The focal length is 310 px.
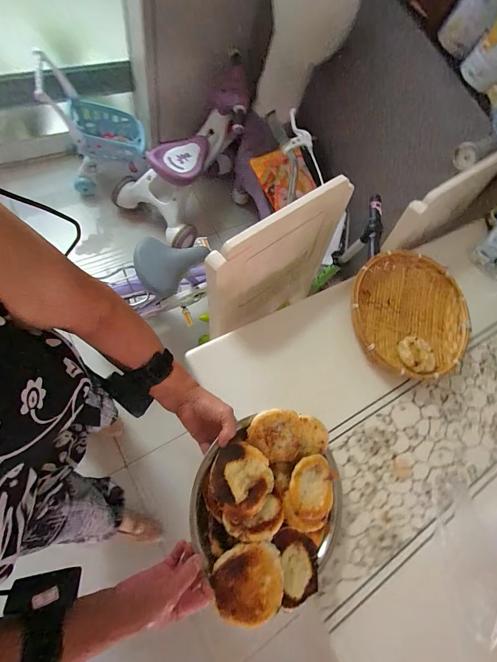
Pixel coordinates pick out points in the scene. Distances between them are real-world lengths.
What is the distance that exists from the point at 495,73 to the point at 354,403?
0.973 m

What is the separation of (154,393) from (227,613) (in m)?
0.305

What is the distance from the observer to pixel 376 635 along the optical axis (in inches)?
22.93

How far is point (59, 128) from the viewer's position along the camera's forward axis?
4.228ft

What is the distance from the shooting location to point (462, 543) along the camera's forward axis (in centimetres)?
58.3

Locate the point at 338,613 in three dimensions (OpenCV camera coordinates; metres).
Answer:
(0.150, 0.473, 0.525)

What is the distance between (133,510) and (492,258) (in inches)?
53.05

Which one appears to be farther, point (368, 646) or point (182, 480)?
point (182, 480)

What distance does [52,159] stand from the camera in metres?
1.311

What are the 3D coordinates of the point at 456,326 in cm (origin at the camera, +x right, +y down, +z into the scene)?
(48.8, -0.9, 73.3)

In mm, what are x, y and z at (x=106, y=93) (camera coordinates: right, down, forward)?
(-643, -1073, 1410)

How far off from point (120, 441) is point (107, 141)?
1.205 metres

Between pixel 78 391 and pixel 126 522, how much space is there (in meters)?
0.956

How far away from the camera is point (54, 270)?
0.303m

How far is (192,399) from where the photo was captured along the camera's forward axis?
1.583 feet

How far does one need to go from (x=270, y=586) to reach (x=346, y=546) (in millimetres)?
195

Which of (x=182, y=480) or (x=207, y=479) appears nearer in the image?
(x=207, y=479)

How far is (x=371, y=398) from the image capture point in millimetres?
651

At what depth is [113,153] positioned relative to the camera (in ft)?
4.336

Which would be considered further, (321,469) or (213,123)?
(213,123)

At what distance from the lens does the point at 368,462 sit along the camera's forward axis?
0.614m

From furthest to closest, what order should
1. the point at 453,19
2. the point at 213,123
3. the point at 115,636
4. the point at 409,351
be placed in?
the point at 213,123 > the point at 453,19 > the point at 409,351 > the point at 115,636

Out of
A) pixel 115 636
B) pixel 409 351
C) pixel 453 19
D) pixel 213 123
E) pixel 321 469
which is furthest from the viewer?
pixel 213 123
